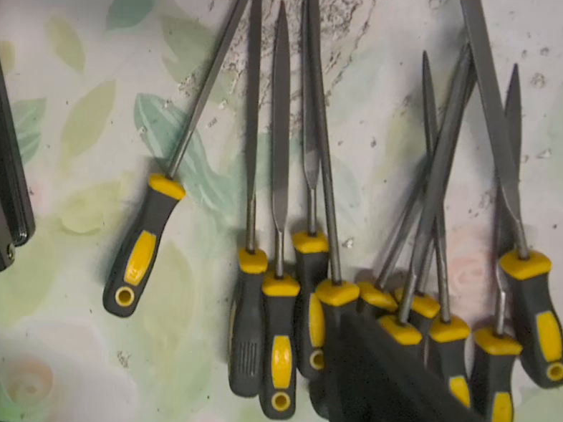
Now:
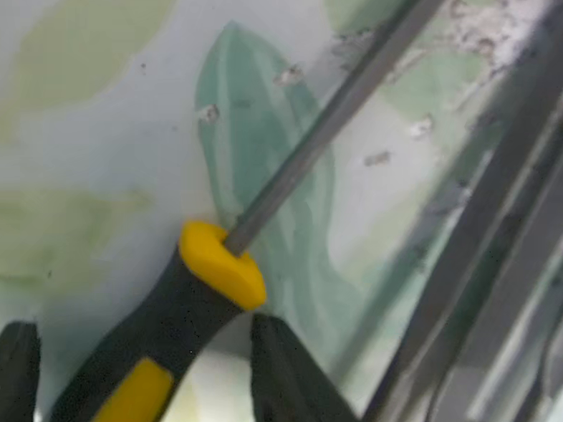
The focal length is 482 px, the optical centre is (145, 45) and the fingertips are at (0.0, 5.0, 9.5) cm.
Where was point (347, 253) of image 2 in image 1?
[218, 164]
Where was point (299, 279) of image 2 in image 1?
[203, 183]
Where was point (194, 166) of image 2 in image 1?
[144, 153]
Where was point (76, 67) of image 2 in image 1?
[86, 132]
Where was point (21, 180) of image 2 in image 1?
[79, 187]
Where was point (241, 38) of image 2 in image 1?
[144, 97]
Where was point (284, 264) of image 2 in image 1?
[195, 179]
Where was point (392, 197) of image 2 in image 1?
[224, 134]
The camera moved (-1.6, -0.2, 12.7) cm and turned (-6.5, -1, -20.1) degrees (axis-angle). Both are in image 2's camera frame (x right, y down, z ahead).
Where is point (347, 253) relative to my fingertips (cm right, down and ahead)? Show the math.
Same point in image 1: (218, 164)
Lens distortion: small
Without the rotation = (218, 164) rotated by (6.5, 1, 20.1) degrees = (190, 127)
Shift in x = 190 − 347 = -157 px
Pixels from centre = 190 − 145 = 45 px
Depth = (focal length × move right − pixels from centre × move ahead) / shift = (482 × (-1.6) − 45 × 12.7) / (-157) = (-771.2 − 571.5) / (-157) = -1342.7 / (-157) = 8.6 cm
Right of the camera ≈ 3.6 cm
Down from the camera ≈ 3.5 cm
Offset = (right, down, depth) − fingertips = (3.6, 3.5, 8.6) − (0.0, 5.0, 9.5) = (3.6, -1.5, -0.9) cm
Between the fingers? no
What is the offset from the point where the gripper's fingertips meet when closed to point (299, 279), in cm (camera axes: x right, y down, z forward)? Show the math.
Same point in image 1: (203, 183)
Lens distortion: small
Without the rotation = (203, 183) rotated by (6.5, 1, 20.1) degrees = (169, 139)
Shift in y = 139 − 279 = -140 px
Pixels from centre = 139 − 45 = 94 px
Depth = (focal length × move down − pixels from centre × move ahead) / shift = (482 × (-0.2) − 94 × 12.7) / (-140) = (-96.4 − 1193.8) / (-140) = -1290.2 / (-140) = 9.2 cm
Right of the camera ≈ 3.0 cm
Down from the camera ≈ 4.2 cm
Offset = (right, down, depth) − fingertips = (3.0, 4.2, 9.2) − (0.0, 5.0, 9.5) = (3.0, -0.8, -0.3) cm
Between the fingers? maybe
